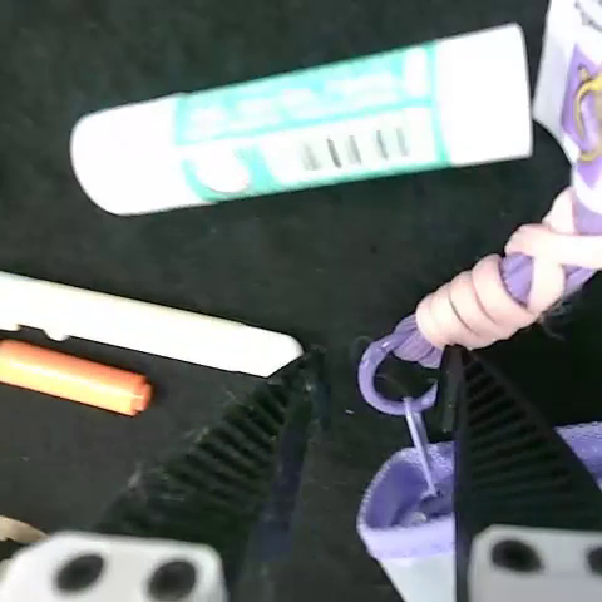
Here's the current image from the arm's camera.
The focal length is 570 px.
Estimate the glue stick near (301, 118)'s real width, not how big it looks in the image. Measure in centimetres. Just about 2.0 cm.
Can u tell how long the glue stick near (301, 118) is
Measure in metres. About 0.085 m, I think.
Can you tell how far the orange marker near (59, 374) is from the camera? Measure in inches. It's roughly 6.2 in from the lens.
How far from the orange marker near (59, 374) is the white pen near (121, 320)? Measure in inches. Best guess: 1.2 in.
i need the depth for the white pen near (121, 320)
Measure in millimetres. Roughly 145 mm from the viewpoint.
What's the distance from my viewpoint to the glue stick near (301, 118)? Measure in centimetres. It's roughly 9.5 cm from the lens.
